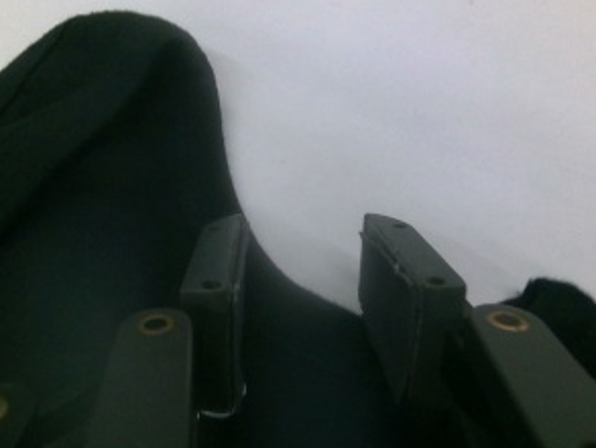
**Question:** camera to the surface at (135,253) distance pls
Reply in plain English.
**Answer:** The depth is 104 mm.

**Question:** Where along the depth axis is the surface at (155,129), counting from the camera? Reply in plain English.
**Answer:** Estimated at 124 mm.

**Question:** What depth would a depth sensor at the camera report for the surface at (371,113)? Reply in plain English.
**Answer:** Around 144 mm.

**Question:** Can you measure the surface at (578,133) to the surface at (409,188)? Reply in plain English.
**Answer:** Just about 59 mm.

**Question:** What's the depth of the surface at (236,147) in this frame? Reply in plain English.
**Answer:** The camera is 127 mm from the surface at (236,147).

